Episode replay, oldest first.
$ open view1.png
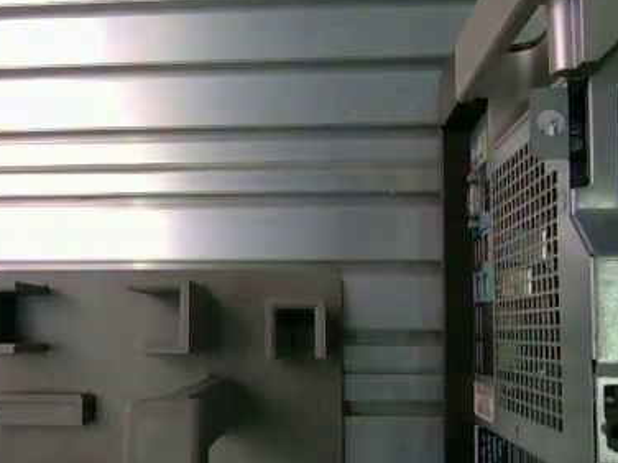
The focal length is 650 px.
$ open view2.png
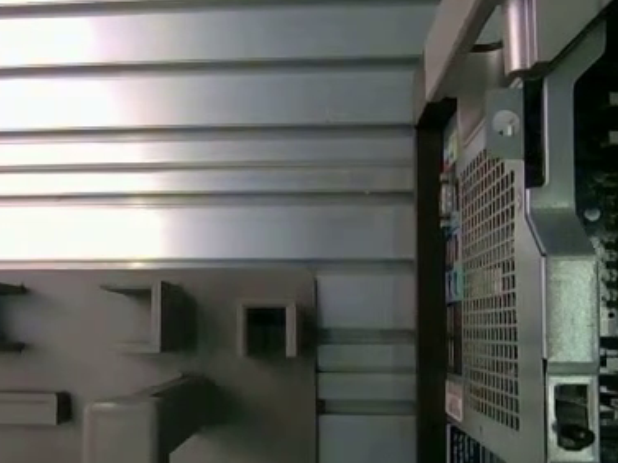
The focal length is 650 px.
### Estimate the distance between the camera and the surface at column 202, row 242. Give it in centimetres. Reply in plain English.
The surface at column 202, row 242 has a depth from the camera of 37.6 centimeters.

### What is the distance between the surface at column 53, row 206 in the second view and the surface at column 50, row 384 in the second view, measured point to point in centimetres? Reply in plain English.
The straight-line distance between the surface at column 53, row 206 in the second view and the surface at column 50, row 384 in the second view is 10.6 centimeters.

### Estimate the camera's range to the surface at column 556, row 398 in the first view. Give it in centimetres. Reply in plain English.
The surface at column 556, row 398 in the first view sits 22.8 centimeters from the camera.

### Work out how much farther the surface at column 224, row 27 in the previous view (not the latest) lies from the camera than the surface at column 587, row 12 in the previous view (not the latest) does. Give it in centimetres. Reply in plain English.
Subtracting the depth of the surface at column 587, row 12 in the previous view (not the latest) from that of the surface at column 224, row 27 in the previous view (not the latest) gives 17.7 centimeters.

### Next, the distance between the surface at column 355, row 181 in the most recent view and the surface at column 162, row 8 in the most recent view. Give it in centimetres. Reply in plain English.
The distance from the surface at column 355, row 181 in the most recent view to the surface at column 162, row 8 in the most recent view is 15.7 centimeters.

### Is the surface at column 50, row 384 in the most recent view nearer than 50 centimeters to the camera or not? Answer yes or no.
yes

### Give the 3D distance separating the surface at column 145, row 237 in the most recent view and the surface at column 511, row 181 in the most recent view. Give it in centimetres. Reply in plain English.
The real-world distance between the surface at column 145, row 237 in the most recent view and the surface at column 511, row 181 in the most recent view is approximately 21.9 centimeters.

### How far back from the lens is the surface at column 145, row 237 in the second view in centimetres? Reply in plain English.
From where the picture was taken, the surface at column 145, row 237 in the second view is about 37.7 centimeters away.

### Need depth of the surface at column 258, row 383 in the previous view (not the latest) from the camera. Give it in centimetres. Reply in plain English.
The z-distance from the camera to the surface at column 258, row 383 in the previous view (not the latest) is 35.9 centimeters.

